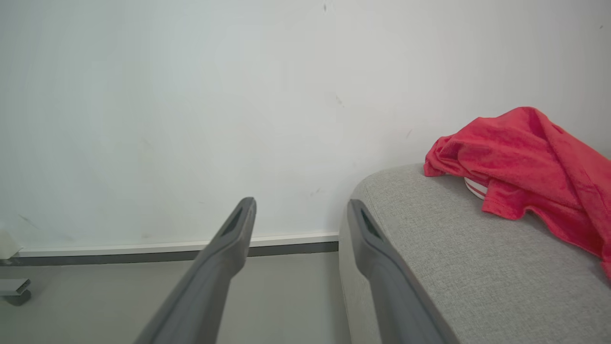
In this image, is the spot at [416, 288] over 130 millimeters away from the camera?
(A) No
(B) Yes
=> A
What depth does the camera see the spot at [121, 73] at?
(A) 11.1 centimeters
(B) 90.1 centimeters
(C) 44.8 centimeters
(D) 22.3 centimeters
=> C
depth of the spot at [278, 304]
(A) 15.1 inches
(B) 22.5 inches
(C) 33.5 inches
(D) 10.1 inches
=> B
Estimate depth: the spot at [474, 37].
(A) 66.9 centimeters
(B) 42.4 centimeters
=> B
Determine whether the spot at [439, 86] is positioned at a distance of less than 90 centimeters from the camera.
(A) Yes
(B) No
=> A
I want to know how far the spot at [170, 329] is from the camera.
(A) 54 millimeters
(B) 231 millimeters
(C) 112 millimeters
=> A
